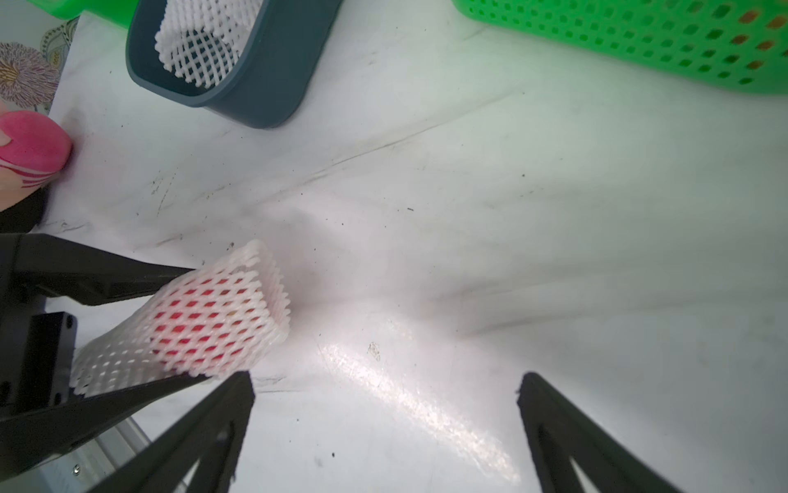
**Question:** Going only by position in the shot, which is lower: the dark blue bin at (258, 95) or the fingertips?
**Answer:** The fingertips

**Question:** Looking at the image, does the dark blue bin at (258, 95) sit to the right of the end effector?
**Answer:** Nope

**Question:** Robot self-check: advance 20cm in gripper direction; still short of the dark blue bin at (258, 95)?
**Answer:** Nope

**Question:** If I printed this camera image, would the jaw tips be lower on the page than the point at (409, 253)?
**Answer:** Yep

